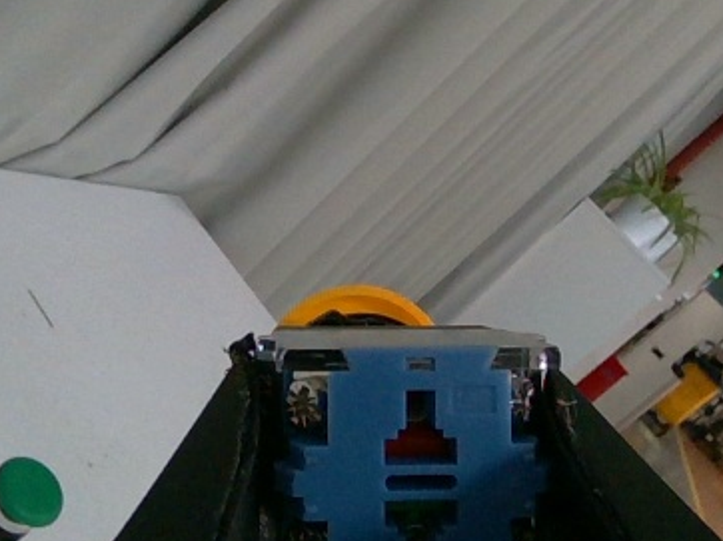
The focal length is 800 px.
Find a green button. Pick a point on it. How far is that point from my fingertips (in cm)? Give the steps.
Where the fingertips would meet: at (387, 363), depth ≈ 10.2 cm
Green button: at (28, 494), depth ≈ 38.3 cm
Forward = object depth - fingertip depth = 38.3 - 10.2 = 28.1 cm
Right of the fingertips ≈ -14.8 cm
Down from the fingertips ≈ 12.3 cm
Total distance = sqrt(forward^2 + right^2 + down^2) = sqrt(28.1^2 + (-14.8)^2 + 12.3^2) = 34.1 cm
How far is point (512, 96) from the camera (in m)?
1.253
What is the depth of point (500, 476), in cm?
8.5
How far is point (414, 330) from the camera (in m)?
0.098
